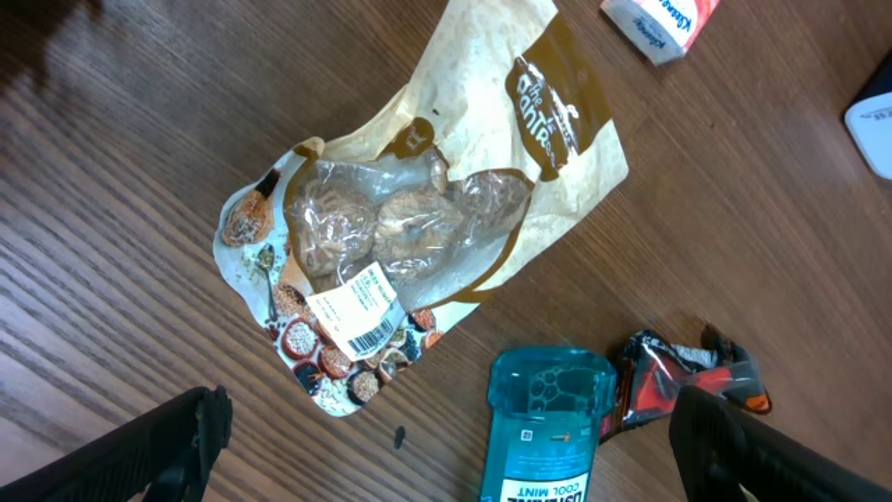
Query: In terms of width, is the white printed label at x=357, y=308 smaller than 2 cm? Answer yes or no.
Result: No.
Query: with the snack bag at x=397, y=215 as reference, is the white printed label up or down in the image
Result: down
